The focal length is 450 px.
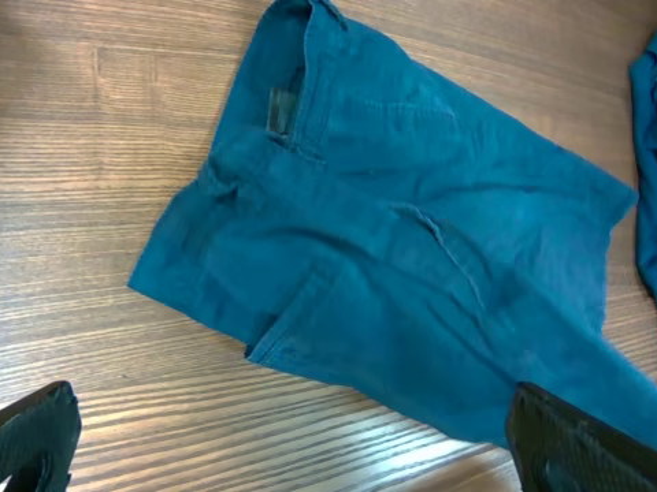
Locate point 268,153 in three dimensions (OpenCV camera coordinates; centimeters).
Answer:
(-4.3, -6.6, 31.6)

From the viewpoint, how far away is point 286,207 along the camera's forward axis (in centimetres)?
32.3

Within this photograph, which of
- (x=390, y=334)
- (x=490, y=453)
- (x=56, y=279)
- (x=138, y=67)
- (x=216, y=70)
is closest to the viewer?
(x=56, y=279)

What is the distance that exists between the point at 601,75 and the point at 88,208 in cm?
61.5

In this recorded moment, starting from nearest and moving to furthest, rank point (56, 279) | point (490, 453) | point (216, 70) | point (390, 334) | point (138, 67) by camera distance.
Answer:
point (56, 279) → point (138, 67) → point (216, 70) → point (390, 334) → point (490, 453)

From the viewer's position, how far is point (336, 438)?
352mm

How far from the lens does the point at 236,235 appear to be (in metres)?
0.305

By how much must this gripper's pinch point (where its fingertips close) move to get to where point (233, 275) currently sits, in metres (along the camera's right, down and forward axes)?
(-0.058, -0.014, 0.207)

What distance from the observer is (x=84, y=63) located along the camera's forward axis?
271 millimetres

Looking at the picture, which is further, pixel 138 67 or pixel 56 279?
pixel 138 67

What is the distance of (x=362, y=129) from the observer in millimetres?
359

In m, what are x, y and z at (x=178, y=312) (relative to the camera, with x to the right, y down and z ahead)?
(-0.102, 0.045, 0.293)

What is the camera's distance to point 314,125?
0.332 metres

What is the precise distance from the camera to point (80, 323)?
26.2 centimetres

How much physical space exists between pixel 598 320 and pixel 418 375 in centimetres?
28.5

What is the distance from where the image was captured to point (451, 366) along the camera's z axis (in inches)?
15.34

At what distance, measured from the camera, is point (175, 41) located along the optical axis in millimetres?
303

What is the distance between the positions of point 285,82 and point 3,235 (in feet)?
0.707

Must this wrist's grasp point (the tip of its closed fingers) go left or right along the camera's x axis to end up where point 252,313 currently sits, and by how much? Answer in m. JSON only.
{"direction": "left", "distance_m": 0.046}

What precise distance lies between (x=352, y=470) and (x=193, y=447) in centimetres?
13.5

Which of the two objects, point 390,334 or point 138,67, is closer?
point 138,67

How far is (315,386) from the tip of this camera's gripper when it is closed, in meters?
0.262

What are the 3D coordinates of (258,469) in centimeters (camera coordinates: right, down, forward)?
(-5.1, 16.2, 31.7)

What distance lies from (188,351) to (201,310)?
30 mm

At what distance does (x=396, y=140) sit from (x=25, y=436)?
348 mm

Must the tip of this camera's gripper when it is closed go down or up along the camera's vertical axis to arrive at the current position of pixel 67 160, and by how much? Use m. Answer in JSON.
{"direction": "up", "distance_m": 0.087}

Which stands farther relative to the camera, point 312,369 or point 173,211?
point 312,369
